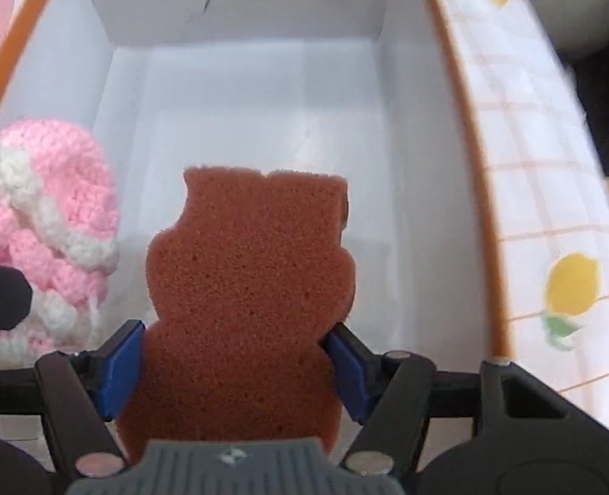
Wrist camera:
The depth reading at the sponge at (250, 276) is 0.141 m.
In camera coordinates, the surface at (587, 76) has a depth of 0.643 m.
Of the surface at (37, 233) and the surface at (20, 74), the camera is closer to the surface at (37, 233).
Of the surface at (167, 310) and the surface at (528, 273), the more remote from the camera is the surface at (528, 273).
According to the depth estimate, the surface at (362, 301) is 0.250 m from the camera.
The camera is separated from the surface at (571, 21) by 0.584 m.
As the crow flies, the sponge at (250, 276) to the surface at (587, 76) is 0.775 m.
